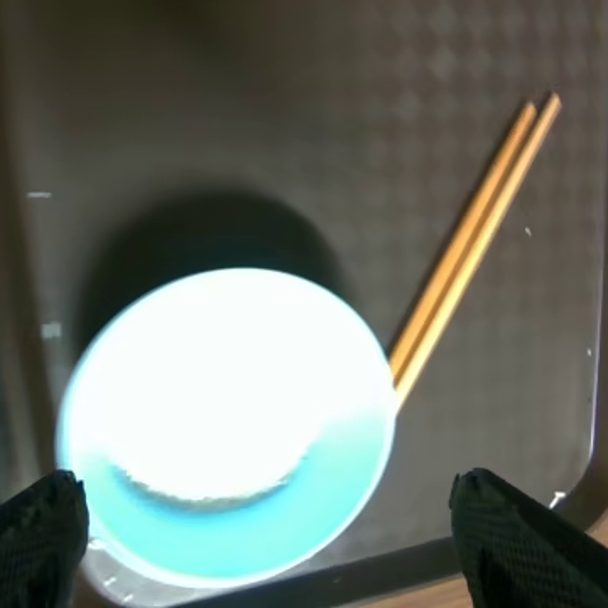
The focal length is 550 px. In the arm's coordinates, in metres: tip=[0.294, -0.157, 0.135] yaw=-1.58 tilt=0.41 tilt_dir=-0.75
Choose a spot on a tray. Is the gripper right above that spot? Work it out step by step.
Tray: pixel (331, 103)
Spot straight below the gripper: (171, 337)
Error right in the image ≈ 0.070 m
Error up in the image ≈ 0.097 m
Image right, in the arm's axes = (cos(yaw), sin(yaw)) = (cos(-1.58), sin(-1.58)) = (-0.009, -1.000)
Image up, in the arm's axes = (-sin(yaw), cos(yaw)) = (1.000, -0.009)
Move = error right × image right + error up × image up = 0.070 × (-0.009, -1.000) + 0.097 × (1.000, -0.009) = (0.096, -0.071) m
Target = tip + move = (0.294, -0.157) + (0.096, -0.071) = (0.390, -0.228) m
Length of the move = √(0.096² + (-0.071)²) = 0.119 m
Lined up (within 0.02 m)? 0.119 ≥ 0.02, so no
